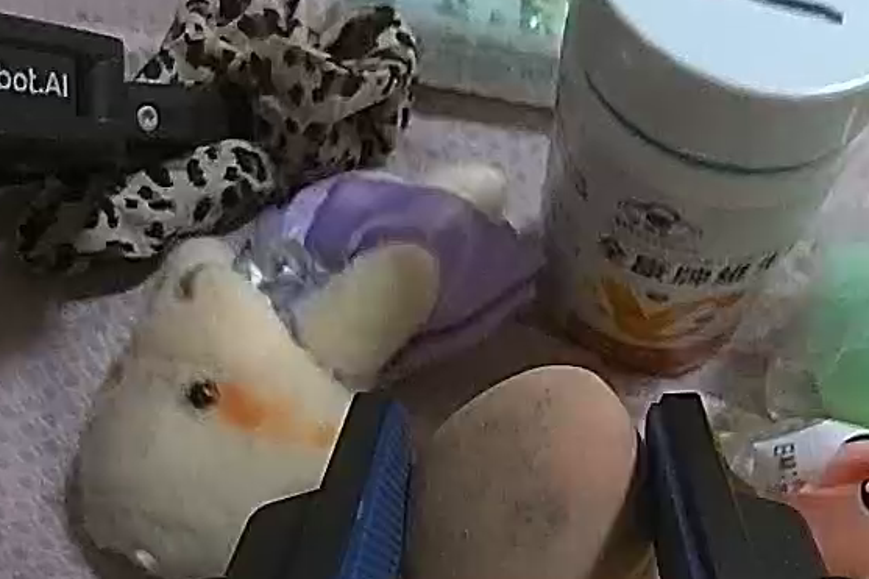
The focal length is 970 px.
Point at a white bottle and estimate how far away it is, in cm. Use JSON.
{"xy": [724, 103], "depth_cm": 11.5}
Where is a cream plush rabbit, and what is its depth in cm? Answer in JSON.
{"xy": [217, 431], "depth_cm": 13.5}
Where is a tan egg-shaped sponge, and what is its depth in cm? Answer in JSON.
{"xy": [537, 540], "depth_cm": 10.4}
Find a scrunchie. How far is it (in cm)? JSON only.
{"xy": [287, 72], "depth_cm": 19.6}
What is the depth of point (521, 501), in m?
0.105
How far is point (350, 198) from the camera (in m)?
0.178
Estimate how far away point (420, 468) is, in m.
0.114
